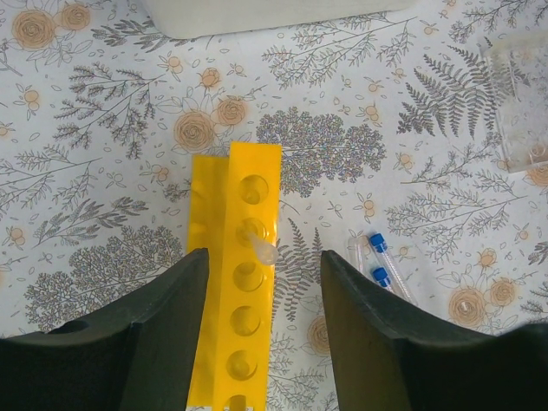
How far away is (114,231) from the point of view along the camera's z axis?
1.148ft

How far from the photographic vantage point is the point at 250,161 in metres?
0.274

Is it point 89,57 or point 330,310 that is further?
point 89,57

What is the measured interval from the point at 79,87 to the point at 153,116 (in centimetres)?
7.6

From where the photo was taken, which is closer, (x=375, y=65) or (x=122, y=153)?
(x=122, y=153)

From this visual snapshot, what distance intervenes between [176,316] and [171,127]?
295 millimetres

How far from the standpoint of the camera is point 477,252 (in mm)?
382

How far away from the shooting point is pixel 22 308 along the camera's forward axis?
338 millimetres

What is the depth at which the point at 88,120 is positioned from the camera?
35.4 cm

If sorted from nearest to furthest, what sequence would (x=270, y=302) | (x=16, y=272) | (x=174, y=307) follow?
(x=174, y=307), (x=270, y=302), (x=16, y=272)

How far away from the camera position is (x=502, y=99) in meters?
0.393

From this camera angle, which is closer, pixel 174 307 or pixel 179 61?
pixel 174 307

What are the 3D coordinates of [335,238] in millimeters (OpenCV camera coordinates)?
(60, 32, 369)

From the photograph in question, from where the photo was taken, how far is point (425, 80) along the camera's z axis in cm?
38.7

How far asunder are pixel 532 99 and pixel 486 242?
0.162m

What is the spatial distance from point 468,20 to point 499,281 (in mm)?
277

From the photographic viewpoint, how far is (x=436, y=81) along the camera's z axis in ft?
1.275

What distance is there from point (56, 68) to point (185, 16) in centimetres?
13.7

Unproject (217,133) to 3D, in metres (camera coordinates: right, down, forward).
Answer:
(-0.056, -0.071, 0.364)

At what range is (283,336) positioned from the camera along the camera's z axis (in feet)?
1.176

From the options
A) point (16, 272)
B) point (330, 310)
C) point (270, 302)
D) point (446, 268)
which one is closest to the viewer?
point (330, 310)

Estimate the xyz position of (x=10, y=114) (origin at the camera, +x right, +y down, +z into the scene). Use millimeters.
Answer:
(-249, -86, 347)

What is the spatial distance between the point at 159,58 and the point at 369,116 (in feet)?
0.712
